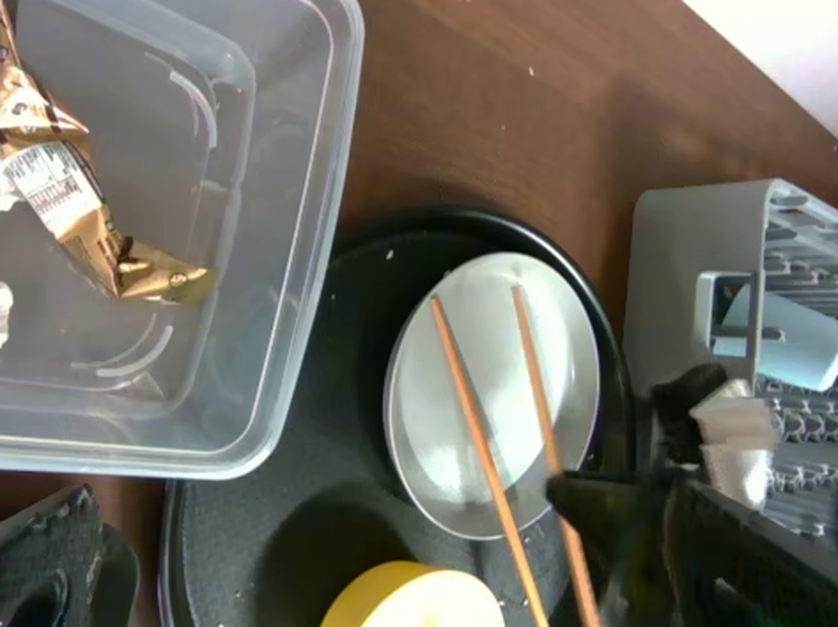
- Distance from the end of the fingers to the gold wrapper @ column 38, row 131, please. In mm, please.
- ~205 mm
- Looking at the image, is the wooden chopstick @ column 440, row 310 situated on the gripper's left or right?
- right
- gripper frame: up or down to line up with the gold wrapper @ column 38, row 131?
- up
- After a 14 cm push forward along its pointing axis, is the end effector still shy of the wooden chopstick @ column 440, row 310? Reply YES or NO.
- YES
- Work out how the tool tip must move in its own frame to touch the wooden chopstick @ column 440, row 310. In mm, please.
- right 33 mm, down 89 mm, forward 256 mm
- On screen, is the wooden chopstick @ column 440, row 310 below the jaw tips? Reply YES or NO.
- NO
